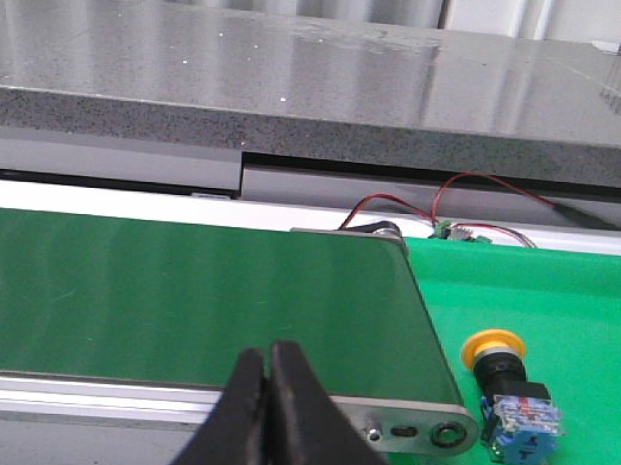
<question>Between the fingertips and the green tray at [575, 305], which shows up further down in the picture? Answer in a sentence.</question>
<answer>The fingertips are further down in the picture.</answer>
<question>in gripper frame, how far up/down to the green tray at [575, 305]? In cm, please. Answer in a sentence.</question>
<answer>In the end effector's frame, the vertical correction needed to align with the green tray at [575, 305] is 13.8 cm down.</answer>
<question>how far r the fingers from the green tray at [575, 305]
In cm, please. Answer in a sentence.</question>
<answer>From the end effector fingertips to the green tray at [575, 305] it is 40.2 cm.</answer>
